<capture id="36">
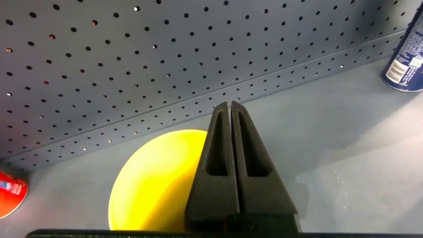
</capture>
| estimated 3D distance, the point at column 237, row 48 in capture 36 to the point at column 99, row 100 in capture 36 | 0.232 m |
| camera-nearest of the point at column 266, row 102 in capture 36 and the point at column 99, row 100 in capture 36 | The point at column 99, row 100 in capture 36 |
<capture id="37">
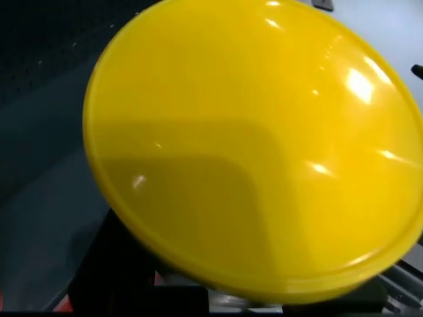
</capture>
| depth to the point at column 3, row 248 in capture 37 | 0.303 m |
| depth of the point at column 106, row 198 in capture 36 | 0.347 m |
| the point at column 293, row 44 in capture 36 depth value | 0.350 m |
